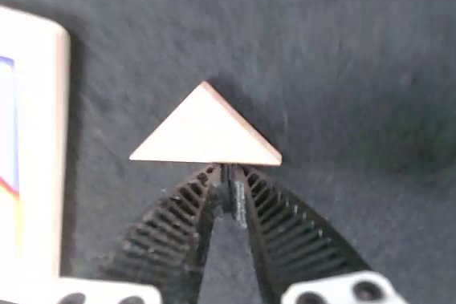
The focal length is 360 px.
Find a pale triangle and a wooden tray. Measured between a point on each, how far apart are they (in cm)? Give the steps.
Pale triangle: at (205, 134), depth ≈ 11.4 cm
Wooden tray: at (44, 146), depth ≈ 12.0 cm
Difference in the image plane ≈ 5.4 cm
Depth difference = 12.0 - 11.4 = 0.6 cm
Total distance = √(difference in the image plane² + depth difference²) = √(5.4² + 0.6²) = 5.4 cm
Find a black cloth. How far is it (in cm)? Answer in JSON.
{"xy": [360, 34], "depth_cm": 10.2}
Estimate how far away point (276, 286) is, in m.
0.080
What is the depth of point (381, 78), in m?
0.108
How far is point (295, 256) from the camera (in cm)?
8.8
